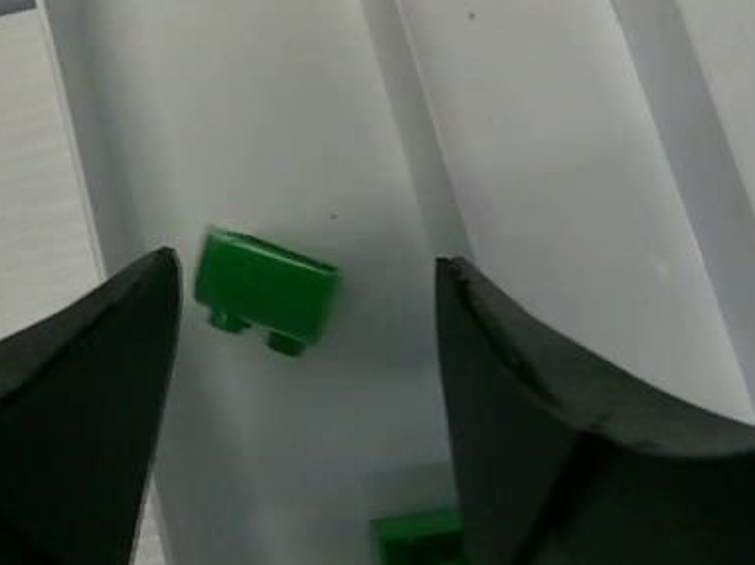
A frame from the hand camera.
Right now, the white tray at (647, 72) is 5.8 inches from the gripper tips.
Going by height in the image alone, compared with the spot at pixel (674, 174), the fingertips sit lower.
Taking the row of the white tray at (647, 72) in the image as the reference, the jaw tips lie below it.
